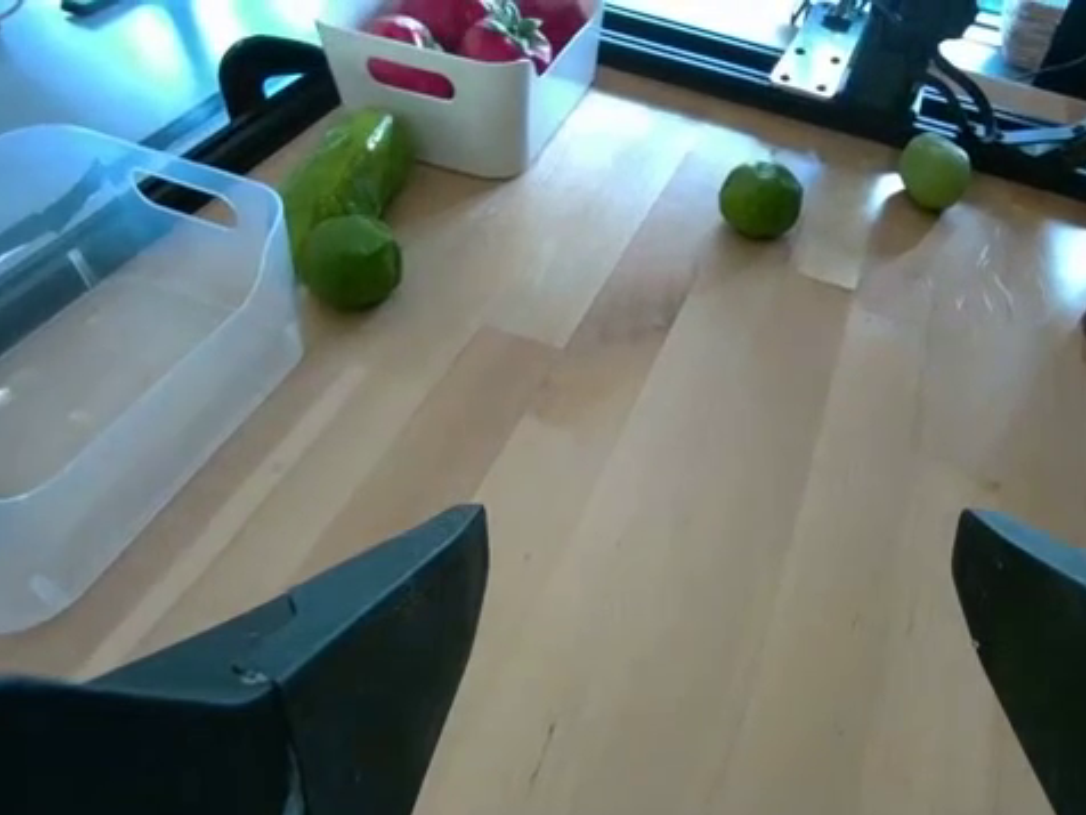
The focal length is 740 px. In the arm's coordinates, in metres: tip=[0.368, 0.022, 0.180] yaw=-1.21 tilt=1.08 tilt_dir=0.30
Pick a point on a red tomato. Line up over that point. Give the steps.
Red tomato: pixel (436, 87)
Where the gripper would land: below the picture
Gap right in the picture ~ -0.132 m
Gap up in the picture ~ 0.387 m
Picture right, in the arm's axes = (cos(yaw), sin(yaw)) = (cos(-1.21), sin(-1.21)) = (0.353, -0.936)
Picture up, in the arm's axes = (-sin(yaw), cos(yaw)) = (0.936, 0.353)
Move = gap right * picture right + gap up * picture up = -0.132 * (0.353, -0.936) + 0.387 * (0.936, 0.353) = (0.316, 0.260) m
Goal = tip + move = (0.368, 0.022) + (0.316, 0.260) = (0.684, 0.282) m
Length of the move = sqrt(0.316**2 + 0.260**2) = 0.409 m
Lined up before moving (within 0.02 m)? 0.409 >= 0.02, so no
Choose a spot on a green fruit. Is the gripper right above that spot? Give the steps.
Green fruit: pixel (763, 195)
Where the gripper would land: below the picture
Gap right in the picture ~ 0.072 m
Gap up in the picture ~ 0.349 m
Picture right, in the arm's axes = (cos(yaw), sin(yaw)) = (cos(-1.21), sin(-1.21)) = (0.353, -0.936)
Picture up, in the arm's axes = (-sin(yaw), cos(yaw)) = (0.936, 0.353)
Move = gap right * picture right + gap up * picture up = 0.072 * (0.353, -0.936) + 0.349 * (0.936, 0.353) = (0.352, 0.056) m
Goal = tip + move = (0.368, 0.022) + (0.352, 0.056) = (0.720, 0.078) m
Length of the move = sqrt(0.352**2 + 0.056**2) = 0.356 m
Lined up (within 0.02 m)? 0.356 >= 0.02, so no
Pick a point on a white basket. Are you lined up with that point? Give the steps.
White basket: pixel (482, 128)
Where the gripper would land: below the picture
Gap right in the picture ~ -0.106 m
Gap up in the picture ~ 0.385 m
Picture right, in the arm's axes = (cos(yaw), sin(yaw)) = (cos(-1.21), sin(-1.21)) = (0.353, -0.936)
Picture up, in the arm's axes = (-sin(yaw), cos(yaw)) = (0.936, 0.353)
Move = gap right * picture right + gap up * picture up = -0.106 * (0.353, -0.936) + 0.385 * (0.936, 0.353) = (0.323, 0.235) m
Goal = tip + move = (0.368, 0.022) + (0.323, 0.235) = (0.691, 0.257) m
Length of the move = sqrt(0.323**2 + 0.235**2) = 0.399 m
Lined up (within 0.02 m)? 0.399 >= 0.02, so no
